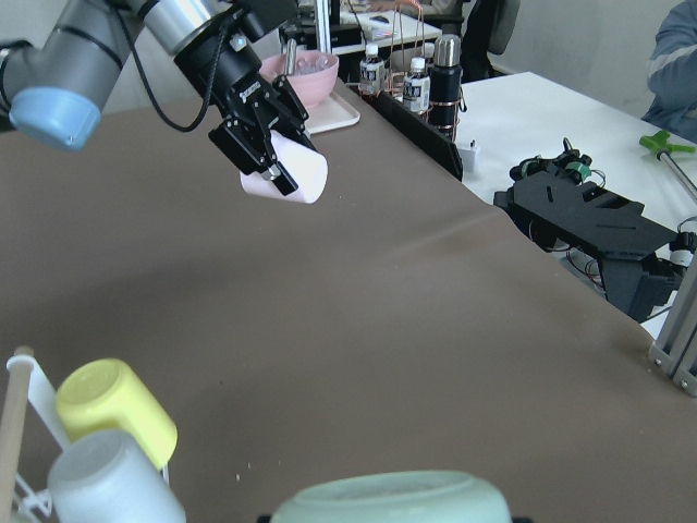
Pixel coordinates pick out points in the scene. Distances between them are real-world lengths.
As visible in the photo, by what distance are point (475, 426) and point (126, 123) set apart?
111.4 centimetres

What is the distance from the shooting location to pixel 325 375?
57.9 cm

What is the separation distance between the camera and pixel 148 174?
3.318 ft

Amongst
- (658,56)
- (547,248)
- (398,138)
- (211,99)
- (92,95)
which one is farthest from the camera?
(658,56)

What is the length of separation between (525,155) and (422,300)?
26.86 inches

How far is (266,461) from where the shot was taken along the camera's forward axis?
1.635ft

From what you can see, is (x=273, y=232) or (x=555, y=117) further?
(x=555, y=117)

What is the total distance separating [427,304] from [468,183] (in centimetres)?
51.5

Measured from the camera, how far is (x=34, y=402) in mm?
396

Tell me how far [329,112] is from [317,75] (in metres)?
0.089

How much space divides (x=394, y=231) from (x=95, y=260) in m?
0.473

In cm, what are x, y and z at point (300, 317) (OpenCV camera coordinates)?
(-6.5, 7.5, 65.8)

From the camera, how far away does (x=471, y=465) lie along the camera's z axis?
482 mm

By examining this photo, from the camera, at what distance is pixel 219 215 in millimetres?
875

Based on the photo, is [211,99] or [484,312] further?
[484,312]

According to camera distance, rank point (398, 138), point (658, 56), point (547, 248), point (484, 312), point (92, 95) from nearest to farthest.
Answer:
point (92, 95) < point (484, 312) < point (547, 248) < point (398, 138) < point (658, 56)

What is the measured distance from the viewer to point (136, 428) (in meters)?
0.386

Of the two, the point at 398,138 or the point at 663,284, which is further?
the point at 398,138

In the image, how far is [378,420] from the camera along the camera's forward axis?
0.529 metres

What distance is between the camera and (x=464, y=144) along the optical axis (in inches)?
46.00

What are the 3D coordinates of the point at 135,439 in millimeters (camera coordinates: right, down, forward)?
(-151, 127, 355)

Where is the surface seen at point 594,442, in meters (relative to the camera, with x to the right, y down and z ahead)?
(0.239, 0.179, 0.492)

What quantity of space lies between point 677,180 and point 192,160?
3.350ft
